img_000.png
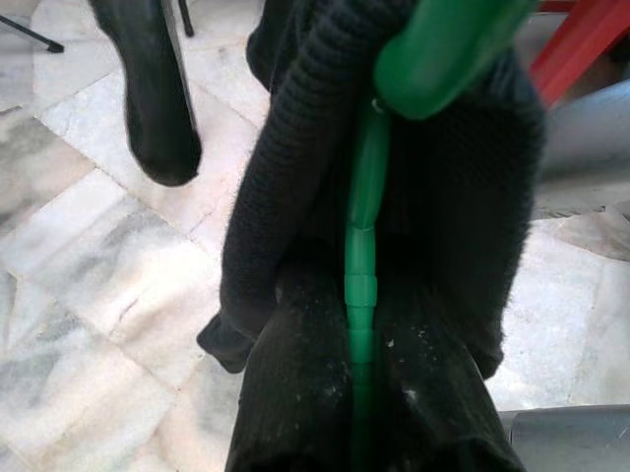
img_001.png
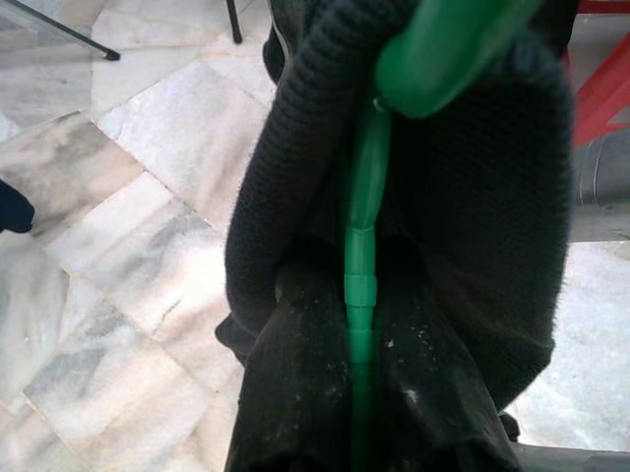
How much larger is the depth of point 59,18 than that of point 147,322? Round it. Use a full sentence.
Depth-wise, point 59,18 exceeds point 147,322 by 24 cm.
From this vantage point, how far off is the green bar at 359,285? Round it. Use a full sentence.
The green bar at 359,285 is at a depth of 7 cm.
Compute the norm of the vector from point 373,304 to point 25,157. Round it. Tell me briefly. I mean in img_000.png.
Straight-line distance, point 373,304 to point 25,157: 106 cm.
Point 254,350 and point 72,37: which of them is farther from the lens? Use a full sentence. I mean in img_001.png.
Checking point 254,350 against point 72,37, the farther from the camera turns out to be point 72,37.
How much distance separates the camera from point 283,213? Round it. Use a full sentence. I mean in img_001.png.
From where the picture was taken, point 283,213 is about 7 cm away.
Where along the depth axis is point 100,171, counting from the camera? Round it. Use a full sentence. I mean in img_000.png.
Point 100,171 lies at roughly 87 cm from the camera.
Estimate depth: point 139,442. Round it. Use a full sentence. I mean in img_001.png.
The estimated depth of point 139,442 from the camera is 74 cm.
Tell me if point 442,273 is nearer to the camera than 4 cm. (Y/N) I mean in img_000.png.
N
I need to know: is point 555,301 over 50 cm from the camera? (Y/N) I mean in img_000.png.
Y
